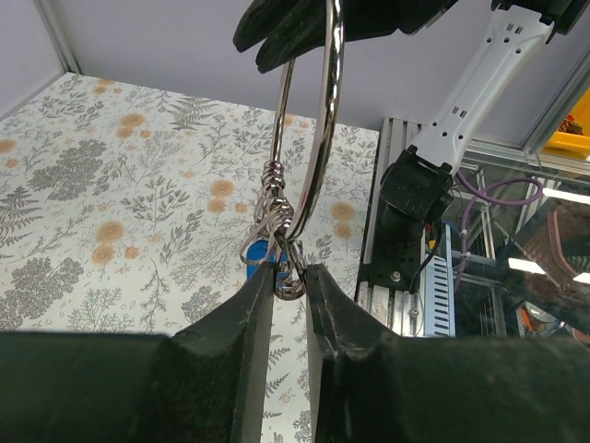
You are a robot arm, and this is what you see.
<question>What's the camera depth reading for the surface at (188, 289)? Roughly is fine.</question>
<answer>The surface at (188, 289) lies at roughly 0.47 meters from the camera.</answer>
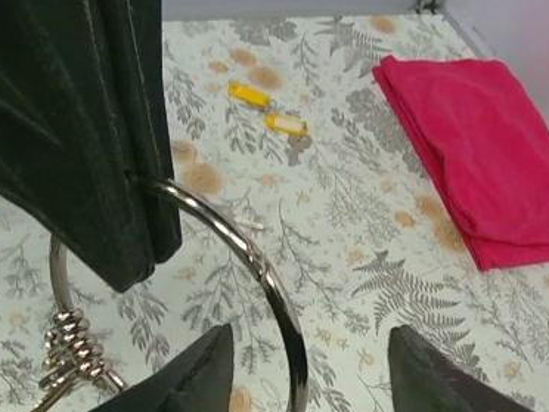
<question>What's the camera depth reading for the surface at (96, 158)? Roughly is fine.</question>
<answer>The surface at (96, 158) lies at roughly 0.12 meters from the camera.</answer>
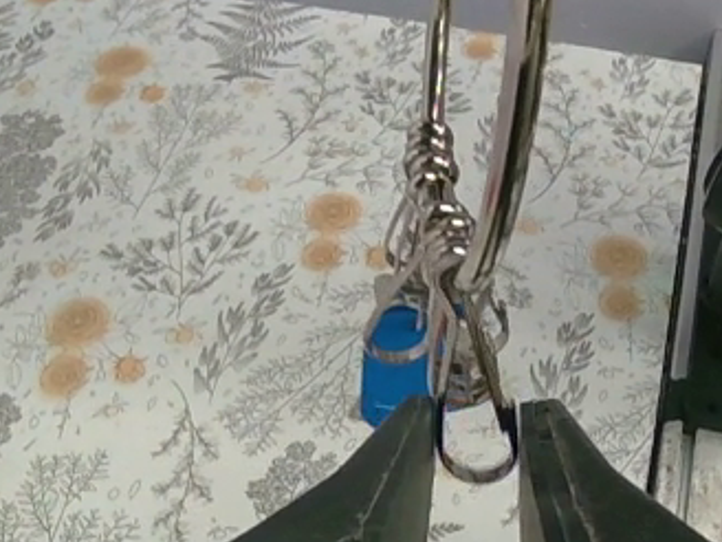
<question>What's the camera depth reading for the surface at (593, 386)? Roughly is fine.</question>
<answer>The surface at (593, 386) lies at roughly 0.50 meters from the camera.</answer>
